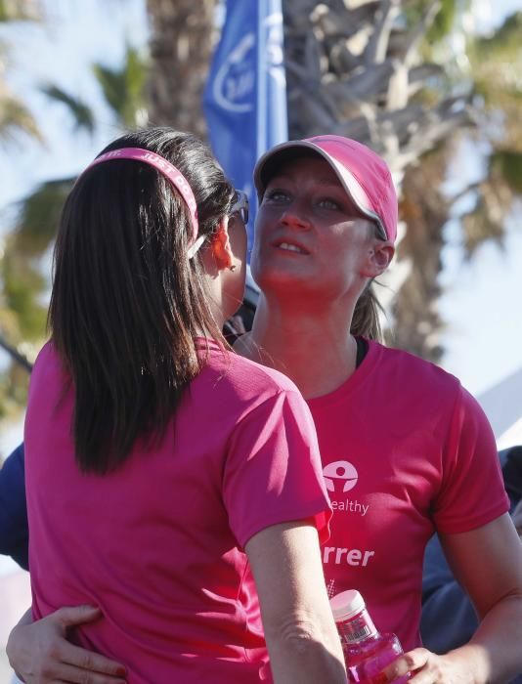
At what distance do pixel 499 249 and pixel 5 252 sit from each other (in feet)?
23.6

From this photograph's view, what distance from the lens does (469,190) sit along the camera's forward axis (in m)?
28.8

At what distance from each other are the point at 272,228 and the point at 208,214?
43.6 inches

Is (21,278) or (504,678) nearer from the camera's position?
(504,678)

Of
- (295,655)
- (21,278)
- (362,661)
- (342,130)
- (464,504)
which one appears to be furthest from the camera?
(21,278)

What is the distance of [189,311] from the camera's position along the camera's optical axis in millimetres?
3539

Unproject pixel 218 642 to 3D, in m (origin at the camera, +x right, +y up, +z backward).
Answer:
(-0.07, -0.47, -3.48)

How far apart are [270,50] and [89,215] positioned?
8.24 m

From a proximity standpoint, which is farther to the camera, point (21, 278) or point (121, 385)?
point (21, 278)

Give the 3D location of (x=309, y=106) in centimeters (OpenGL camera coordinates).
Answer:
(31, 150, -1429)

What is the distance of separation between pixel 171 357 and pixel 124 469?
0.61 feet

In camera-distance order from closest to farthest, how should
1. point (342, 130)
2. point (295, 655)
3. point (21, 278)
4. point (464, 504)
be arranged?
point (295, 655)
point (464, 504)
point (342, 130)
point (21, 278)

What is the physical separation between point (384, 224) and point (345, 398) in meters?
0.58

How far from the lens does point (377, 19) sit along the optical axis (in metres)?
15.1

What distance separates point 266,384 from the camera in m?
3.42

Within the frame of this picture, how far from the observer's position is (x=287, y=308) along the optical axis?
4.93m

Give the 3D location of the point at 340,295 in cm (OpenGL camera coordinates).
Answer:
(18, 10, -497)

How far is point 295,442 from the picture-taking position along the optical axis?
335cm

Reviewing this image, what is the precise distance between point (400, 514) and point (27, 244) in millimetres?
20956

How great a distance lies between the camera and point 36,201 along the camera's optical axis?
24.6 metres

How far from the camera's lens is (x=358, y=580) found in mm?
4543

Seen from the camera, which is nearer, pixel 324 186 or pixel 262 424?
pixel 262 424

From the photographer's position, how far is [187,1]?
74.3ft
